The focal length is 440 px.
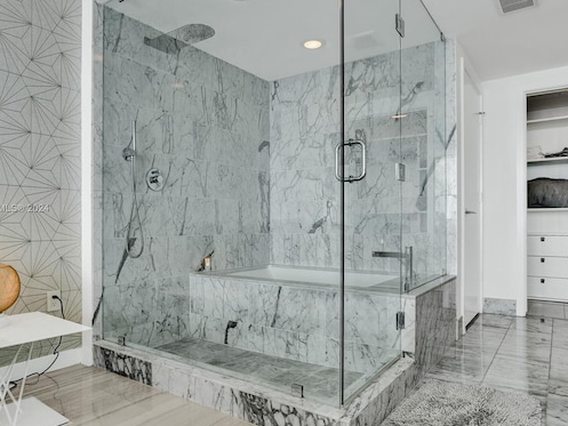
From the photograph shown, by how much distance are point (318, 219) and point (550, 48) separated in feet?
8.14

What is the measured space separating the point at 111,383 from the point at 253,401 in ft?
2.84

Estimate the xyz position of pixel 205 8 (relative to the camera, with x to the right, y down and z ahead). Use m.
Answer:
(-0.46, -1.18, 2.51)

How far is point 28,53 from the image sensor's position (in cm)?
228

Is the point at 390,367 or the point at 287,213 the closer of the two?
the point at 390,367

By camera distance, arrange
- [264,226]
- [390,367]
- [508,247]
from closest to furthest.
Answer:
[390,367] → [264,226] → [508,247]

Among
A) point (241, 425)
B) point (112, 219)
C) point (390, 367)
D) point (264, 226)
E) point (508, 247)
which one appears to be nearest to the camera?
point (241, 425)

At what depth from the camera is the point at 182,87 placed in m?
2.66

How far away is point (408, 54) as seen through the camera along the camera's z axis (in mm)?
2594

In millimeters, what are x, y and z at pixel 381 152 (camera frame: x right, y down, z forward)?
(474, -297, 2162)

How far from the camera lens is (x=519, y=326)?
3672mm

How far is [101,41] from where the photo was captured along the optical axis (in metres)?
2.57

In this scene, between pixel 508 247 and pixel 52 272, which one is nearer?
pixel 52 272

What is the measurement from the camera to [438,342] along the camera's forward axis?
106 inches

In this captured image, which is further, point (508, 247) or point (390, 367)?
point (508, 247)

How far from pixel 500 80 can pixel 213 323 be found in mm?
3607

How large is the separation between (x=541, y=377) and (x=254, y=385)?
163 centimetres

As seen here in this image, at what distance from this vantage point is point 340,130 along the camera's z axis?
1.98m

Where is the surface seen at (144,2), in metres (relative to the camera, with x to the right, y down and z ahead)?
(-0.81, -1.22, 2.50)

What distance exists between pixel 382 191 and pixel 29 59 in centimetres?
198

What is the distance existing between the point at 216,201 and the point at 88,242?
0.86 metres

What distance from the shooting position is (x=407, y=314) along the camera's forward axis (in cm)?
234

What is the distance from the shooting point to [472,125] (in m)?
3.94
